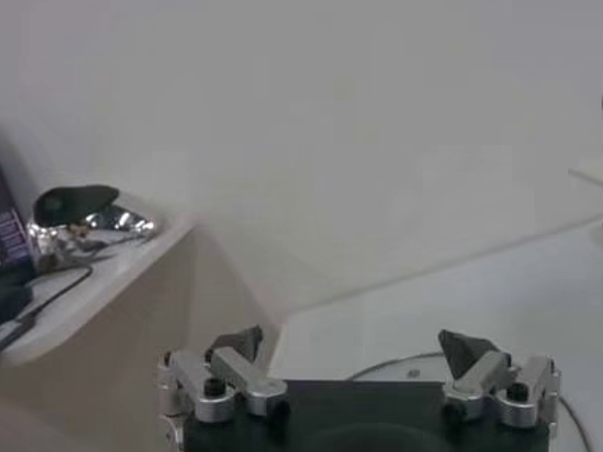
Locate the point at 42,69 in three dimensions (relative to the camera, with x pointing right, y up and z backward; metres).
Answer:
(-0.377, 0.230, -0.701)

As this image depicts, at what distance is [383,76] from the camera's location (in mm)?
625

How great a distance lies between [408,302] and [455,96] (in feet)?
0.950

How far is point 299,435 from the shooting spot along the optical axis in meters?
0.142

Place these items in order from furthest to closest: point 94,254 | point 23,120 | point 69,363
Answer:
point 69,363, point 23,120, point 94,254

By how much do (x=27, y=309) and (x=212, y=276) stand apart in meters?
0.286

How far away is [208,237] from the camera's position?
29.04 inches

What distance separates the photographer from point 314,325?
68.6cm

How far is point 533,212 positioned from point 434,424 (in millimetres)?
586

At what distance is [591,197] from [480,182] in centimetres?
15.7

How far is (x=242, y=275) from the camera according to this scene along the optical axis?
29.41 inches

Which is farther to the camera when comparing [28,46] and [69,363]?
[69,363]

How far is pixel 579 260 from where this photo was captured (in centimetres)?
56.1

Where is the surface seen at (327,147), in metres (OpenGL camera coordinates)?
(0.039, 0.113, -0.666)

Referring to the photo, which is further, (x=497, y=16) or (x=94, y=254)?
(x=94, y=254)

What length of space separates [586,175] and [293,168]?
1.412 feet

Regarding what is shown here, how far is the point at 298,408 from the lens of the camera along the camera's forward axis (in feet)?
0.515

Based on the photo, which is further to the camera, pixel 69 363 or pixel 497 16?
pixel 69 363

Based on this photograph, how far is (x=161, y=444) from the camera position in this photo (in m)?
0.876

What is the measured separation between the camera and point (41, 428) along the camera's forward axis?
2.983 feet

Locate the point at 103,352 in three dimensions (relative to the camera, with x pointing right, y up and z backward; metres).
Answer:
(-0.346, -0.223, -0.833)

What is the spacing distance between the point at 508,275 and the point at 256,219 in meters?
0.374

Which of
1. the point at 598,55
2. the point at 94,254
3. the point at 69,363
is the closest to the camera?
the point at 598,55
